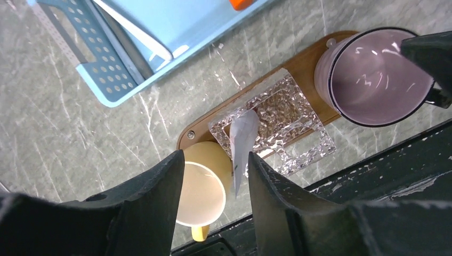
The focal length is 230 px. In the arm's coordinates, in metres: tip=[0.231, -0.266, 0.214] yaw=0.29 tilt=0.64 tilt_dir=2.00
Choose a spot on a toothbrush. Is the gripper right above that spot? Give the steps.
Toothbrush: pixel (151, 44)
Where the gripper would land: (229, 122)
Error right in the picture ≈ -0.122 m
Error up in the picture ≈ 0.089 m
Picture right, in the arm's axes = (cos(yaw), sin(yaw)) = (cos(0.29), sin(0.29)) = (0.958, 0.286)
Picture up, in the arm's axes = (-sin(yaw), cos(yaw)) = (-0.286, 0.958)
Move = error right × picture right + error up × picture up = -0.122 × (0.958, 0.286) + 0.089 × (-0.286, 0.958) = (-0.142, 0.050) m
Goal = tip + move = (0.231, -0.266) + (-0.142, 0.050) = (0.089, -0.216) m
Distance to move = √((-0.142)² + 0.050²) = 0.151 m
Lined up (within 0.02 m)? 0.151 ≥ 0.02, so no
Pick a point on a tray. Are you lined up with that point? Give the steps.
Tray: pixel (300, 65)
Where the gripper would land: (229, 122)
Error right in the picture ≈ 0.083 m
Error up in the picture ≈ 0.060 m
Picture right, in the arm's axes = (cos(yaw), sin(yaw)) = (cos(0.29), sin(0.29)) = (0.958, 0.286)
Picture up, in the arm's axes = (-sin(yaw), cos(yaw)) = (-0.286, 0.958)
Move = error right × picture right + error up × picture up = 0.083 × (0.958, 0.286) + 0.060 × (-0.286, 0.958) = (0.062, 0.081) m
Goal = tip + move = (0.231, -0.266) + (0.062, 0.081) = (0.293, -0.185) m
Distance to move = √(0.062² + 0.081²) = 0.102 m
Lined up (within 0.02 m)? 0.102 ≥ 0.02, so no
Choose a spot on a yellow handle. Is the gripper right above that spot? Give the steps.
Yellow handle: pixel (200, 231)
Where the gripper would land: (229, 122)
Error right in the picture ≈ -0.032 m
Error up in the picture ≈ -0.133 m
Picture right, in the arm's axes = (cos(yaw), sin(yaw)) = (cos(0.29), sin(0.29)) = (0.958, 0.286)
Picture up, in the arm's axes = (-sin(yaw), cos(yaw)) = (-0.286, 0.958)
Move = error right × picture right + error up × picture up = -0.032 × (0.958, 0.286) + (-0.133) × (-0.286, 0.958) = (0.007, -0.137) m
Goal = tip + move = (0.231, -0.266) + (0.007, -0.137) = (0.238, -0.403) m
Distance to move = √(0.007² + (-0.137)²) = 0.137 m
Lined up (within 0.02 m)? 0.137 ≥ 0.02, so no
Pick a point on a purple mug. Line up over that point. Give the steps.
Purple mug: pixel (372, 85)
Where the gripper would land: (229, 122)
Error right in the picture ≈ 0.167 m
Error up in the picture ≈ 0.038 m
Picture right, in the arm's axes = (cos(yaw), sin(yaw)) = (cos(0.29), sin(0.29)) = (0.958, 0.286)
Picture up, in the arm's axes = (-sin(yaw), cos(yaw)) = (-0.286, 0.958)
Move = error right × picture right + error up × picture up = 0.167 × (0.958, 0.286) + 0.038 × (-0.286, 0.958) = (0.149, 0.084) m
Goal = tip + move = (0.231, -0.266) + (0.149, 0.084) = (0.380, -0.182) m
Distance to move = √(0.149² + 0.084²) = 0.171 m
Lined up to begin with (within 0.02 m)? 0.171 ≥ 0.02, so no
